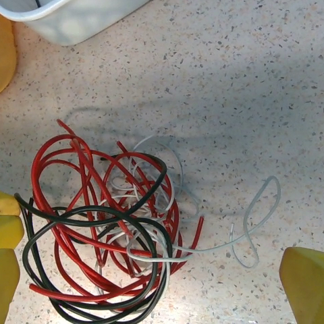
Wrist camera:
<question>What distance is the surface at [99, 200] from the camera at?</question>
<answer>About 22.9 centimeters</answer>
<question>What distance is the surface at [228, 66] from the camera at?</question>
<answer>About 22.3 centimeters</answer>
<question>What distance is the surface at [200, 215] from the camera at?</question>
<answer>About 21.1 centimeters</answer>
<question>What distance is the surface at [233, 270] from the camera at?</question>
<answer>About 19.9 centimeters</answer>
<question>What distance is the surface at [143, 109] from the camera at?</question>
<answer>About 23.5 centimeters</answer>
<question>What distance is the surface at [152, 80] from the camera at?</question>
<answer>About 23.7 centimeters</answer>
